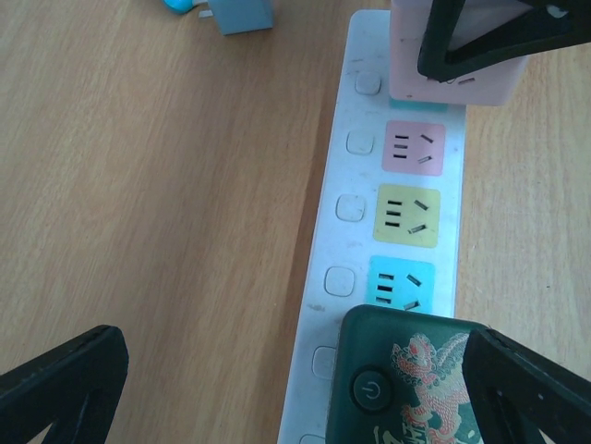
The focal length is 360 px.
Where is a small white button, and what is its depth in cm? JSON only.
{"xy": [339, 279], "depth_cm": 19.4}
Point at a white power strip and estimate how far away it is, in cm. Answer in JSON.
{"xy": [413, 256], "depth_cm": 19.2}
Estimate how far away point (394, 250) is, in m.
0.194
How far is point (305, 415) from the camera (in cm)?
17.7
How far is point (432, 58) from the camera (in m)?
0.150
